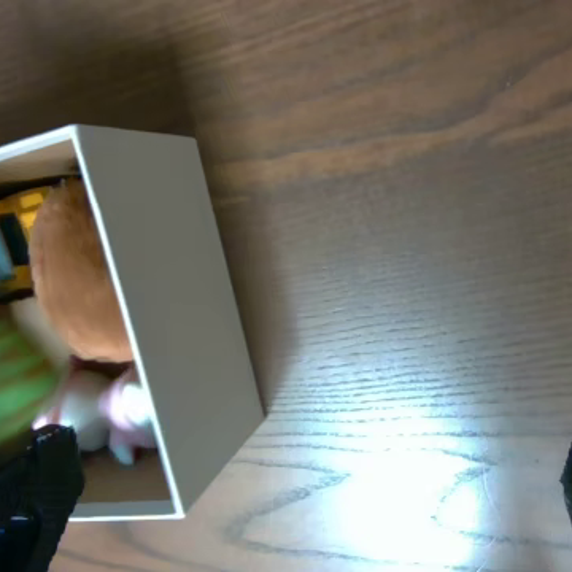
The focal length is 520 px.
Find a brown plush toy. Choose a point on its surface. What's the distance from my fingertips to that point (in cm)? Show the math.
Where the fingertips would meet: at (316, 473), depth ≈ 9.5 cm
Brown plush toy: at (73, 286), depth ≈ 25.5 cm
Ahead = object depth - fingertip depth = 25.5 - 9.5 = 16.0 cm
Right of the fingertips ≈ -12.1 cm
Down from the fingertips ≈ -3.3 cm
Distance = √(ahead² + right² + down²) = √(16.0² + (-12.1)² + (-3.3)²) = 20.3 cm
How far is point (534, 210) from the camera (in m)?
0.27
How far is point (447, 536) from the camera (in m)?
0.32
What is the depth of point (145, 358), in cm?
24.2
